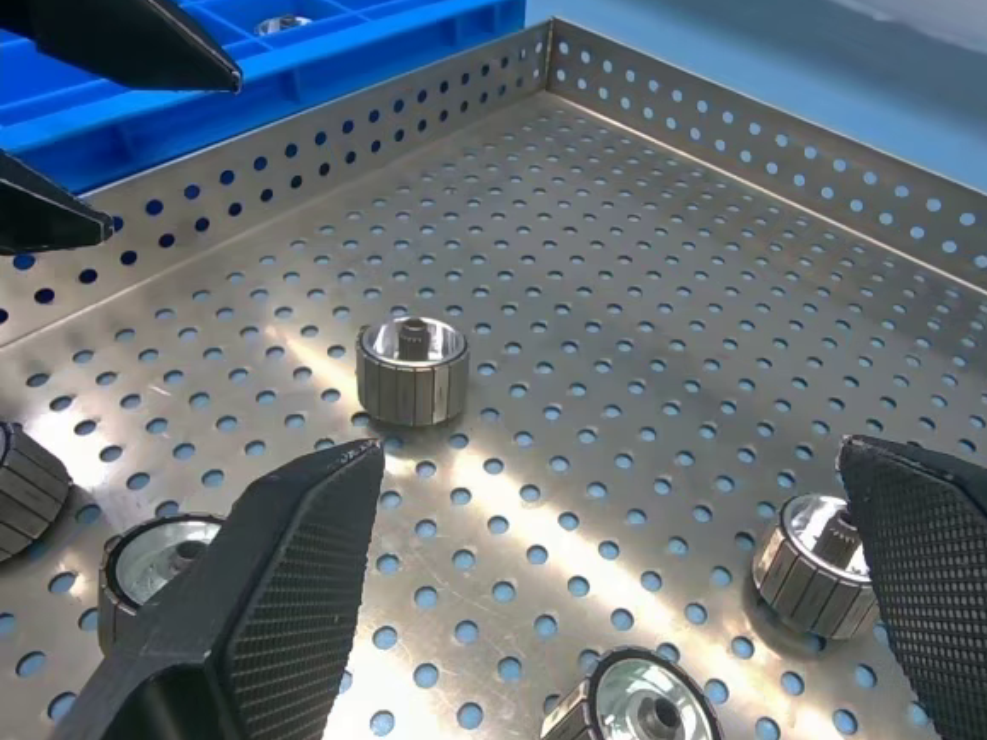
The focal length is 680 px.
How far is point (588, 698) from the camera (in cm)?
15.9
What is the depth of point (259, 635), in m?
0.064
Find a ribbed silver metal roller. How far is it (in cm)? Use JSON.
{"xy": [812, 575], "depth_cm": 19.7}
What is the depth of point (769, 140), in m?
0.394
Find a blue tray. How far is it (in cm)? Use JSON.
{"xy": [86, 130], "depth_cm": 26.7}
